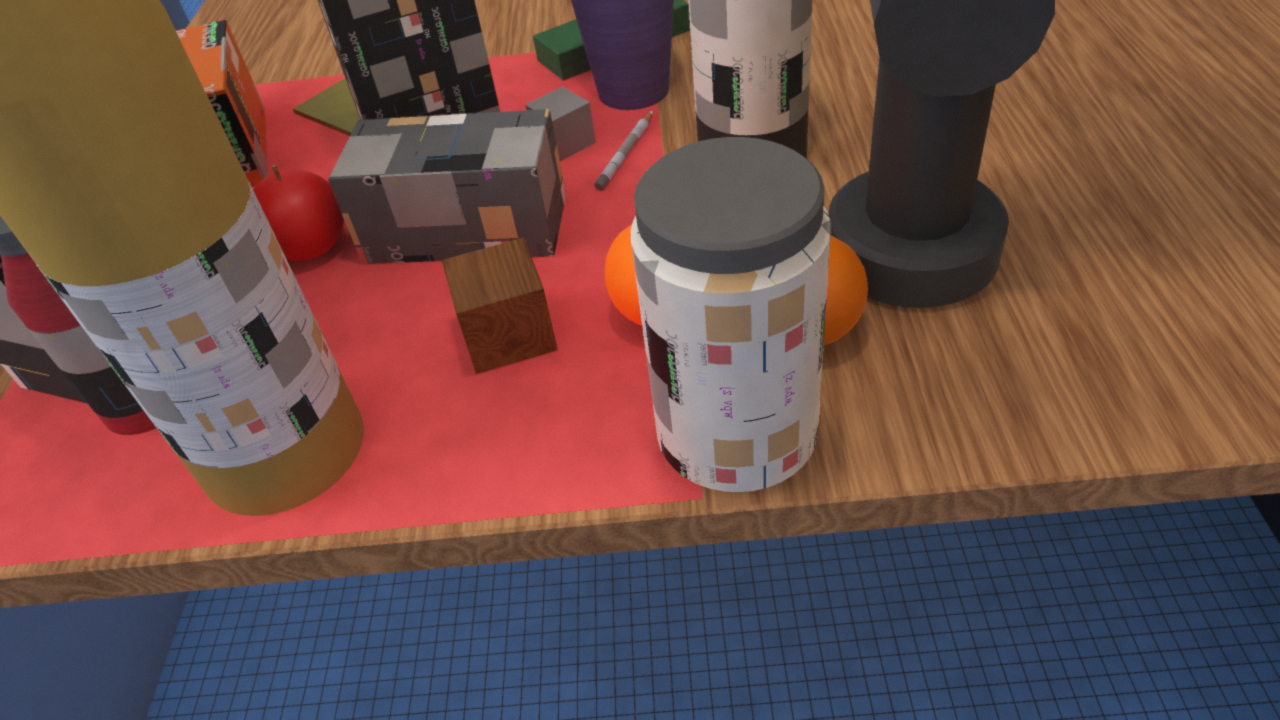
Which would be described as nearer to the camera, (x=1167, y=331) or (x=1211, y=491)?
(x=1211, y=491)

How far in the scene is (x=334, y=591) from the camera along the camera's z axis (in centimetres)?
117.9

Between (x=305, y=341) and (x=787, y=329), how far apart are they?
0.742 ft

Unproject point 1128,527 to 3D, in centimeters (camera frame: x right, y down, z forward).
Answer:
(60.4, 20.7, 113.0)

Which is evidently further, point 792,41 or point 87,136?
point 792,41

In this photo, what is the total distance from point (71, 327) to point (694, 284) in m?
0.32

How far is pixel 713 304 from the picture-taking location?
1.158 ft

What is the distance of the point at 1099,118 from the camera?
2.084 feet

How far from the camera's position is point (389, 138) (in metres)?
0.58

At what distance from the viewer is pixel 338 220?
595 millimetres

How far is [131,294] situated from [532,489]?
0.20 metres

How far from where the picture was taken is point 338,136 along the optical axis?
0.72 metres

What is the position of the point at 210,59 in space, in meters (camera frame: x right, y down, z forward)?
(-0.310, -0.217, 0.661)

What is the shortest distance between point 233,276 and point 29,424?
24.6cm

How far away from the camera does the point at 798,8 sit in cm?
54.2

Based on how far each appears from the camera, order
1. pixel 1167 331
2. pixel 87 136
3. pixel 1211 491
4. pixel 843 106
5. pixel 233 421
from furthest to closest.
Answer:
1. pixel 843 106
2. pixel 1167 331
3. pixel 1211 491
4. pixel 233 421
5. pixel 87 136

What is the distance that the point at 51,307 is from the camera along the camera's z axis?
1.466 ft

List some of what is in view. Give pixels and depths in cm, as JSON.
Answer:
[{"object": "box", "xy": [450, 185], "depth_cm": 55.2}, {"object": "block", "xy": [500, 305], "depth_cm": 49.1}]
